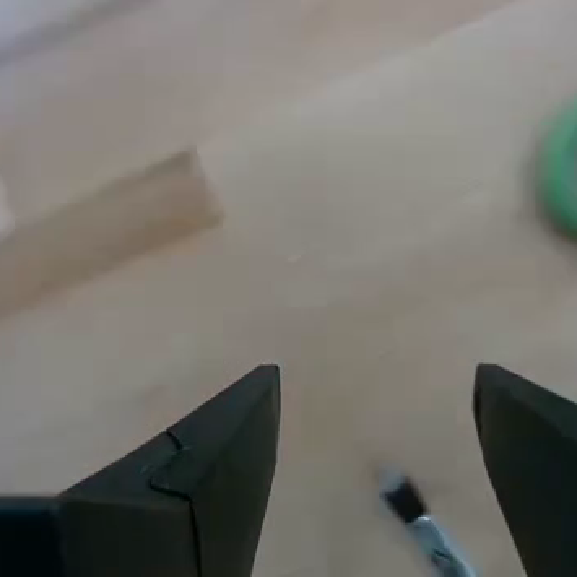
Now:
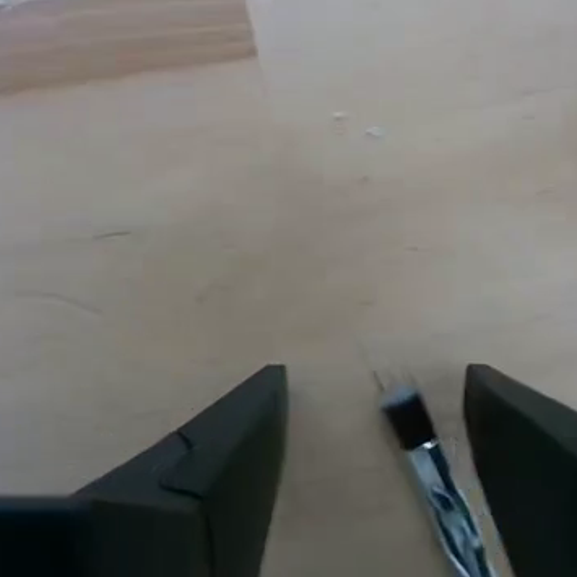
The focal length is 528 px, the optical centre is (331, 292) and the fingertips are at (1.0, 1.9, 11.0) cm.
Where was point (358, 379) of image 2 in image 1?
[360, 475]
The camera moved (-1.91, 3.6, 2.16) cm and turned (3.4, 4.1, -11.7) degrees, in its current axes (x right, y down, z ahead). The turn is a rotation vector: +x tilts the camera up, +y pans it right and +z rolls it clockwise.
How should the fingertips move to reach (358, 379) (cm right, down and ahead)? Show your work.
Same point in image 1: (360, 475)
Lens distortion: small
Without the rotation = (360, 475) rotated by (-3.4, -4.1, 11.7) degrees = (281, 509)
Disparity in y = 509 − 379 = 130 px
Pixels from centre = 509 − 292 = 217 px
Depth = (focal length × move down − pixels from centre × move ahead) / disparity = (528 × 3.6 − 217 × 2.16) / 130 = (1900.8 − 468.72) / 130 = 1432.08 / 130 = 11.0 cm
Right of the camera = (x − centre x) × depth / focal length = (358 − 331) × 11.0 / 528 = 0.6 cm
Down from the camera = (y − centre y) × depth / focal length = (379 − 292) × 11.0 / 528 = 1.8 cm
Offset = (right, down, depth) − fingertips = (0.6, 1.8, 11.0) − (1.0, 1.9, 11.0) = (-0.4, -0.1, 0.0) cm
Between the fingers? yes
